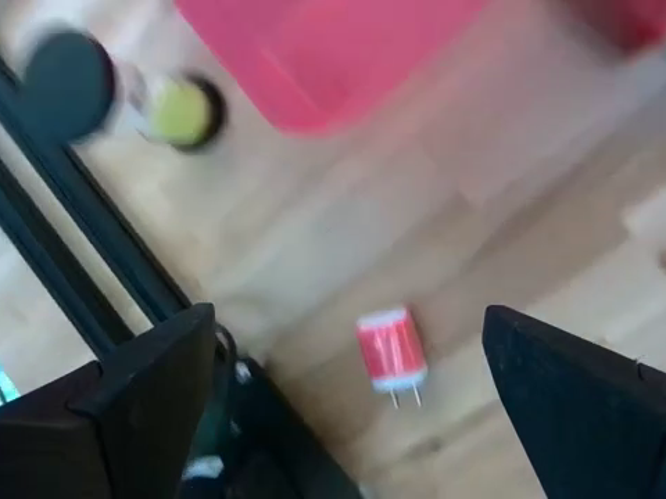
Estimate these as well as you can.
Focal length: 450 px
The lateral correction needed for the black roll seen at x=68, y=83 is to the left.
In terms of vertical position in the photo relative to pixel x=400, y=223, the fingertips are further down.
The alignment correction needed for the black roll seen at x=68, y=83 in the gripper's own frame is 10.6cm left and 5.8cm up.
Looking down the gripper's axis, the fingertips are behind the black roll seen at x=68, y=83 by 9.4cm.
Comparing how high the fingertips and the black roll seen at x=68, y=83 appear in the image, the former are lower.
